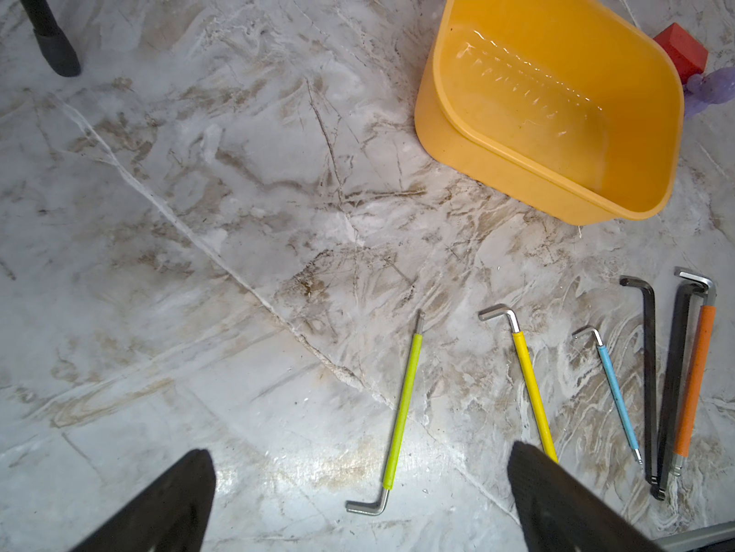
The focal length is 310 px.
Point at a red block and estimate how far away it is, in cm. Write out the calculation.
Location: (684, 48)
Endpoints: (668, 26), (699, 73)
Size in pixels = √((699 - 668)² + (73 - 26)²) = 56 px
Real size ≈ 6.0 cm
Depth = focal length · real size / size in pixels = 310 · 6.0 / 56 = 33.2 cm
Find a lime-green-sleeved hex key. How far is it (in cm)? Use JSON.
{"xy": [371, 508], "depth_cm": 25.6}
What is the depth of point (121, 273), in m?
0.22
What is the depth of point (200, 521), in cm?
8.7
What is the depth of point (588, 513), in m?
0.07
